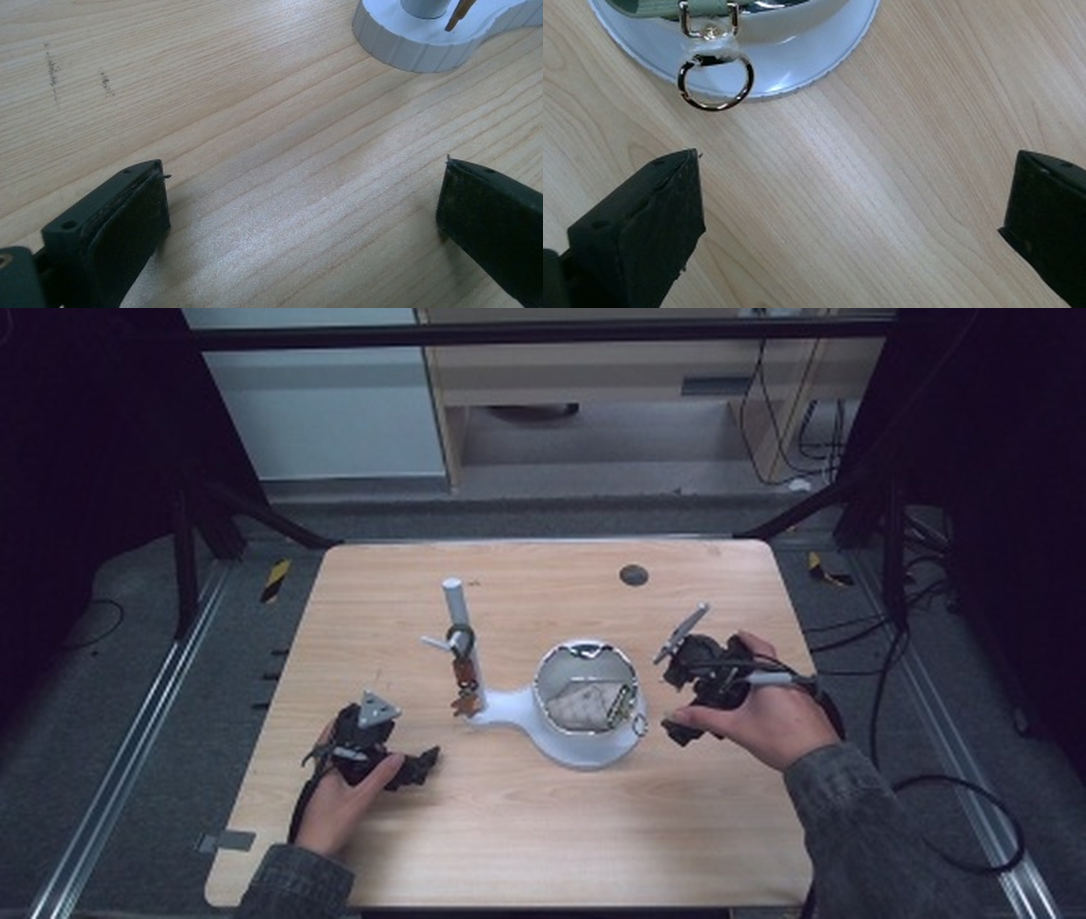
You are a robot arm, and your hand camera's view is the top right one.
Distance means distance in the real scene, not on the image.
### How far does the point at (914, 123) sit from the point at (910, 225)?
about 6.6 centimeters

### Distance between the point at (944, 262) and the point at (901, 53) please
about 13.9 centimeters

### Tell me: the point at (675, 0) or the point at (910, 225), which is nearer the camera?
the point at (675, 0)

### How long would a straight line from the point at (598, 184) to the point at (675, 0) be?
about 12.3 centimeters

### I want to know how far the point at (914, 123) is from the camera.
about 22.9 centimeters

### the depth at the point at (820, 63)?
about 20.4 centimeters

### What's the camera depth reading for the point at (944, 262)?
about 23.5 centimeters

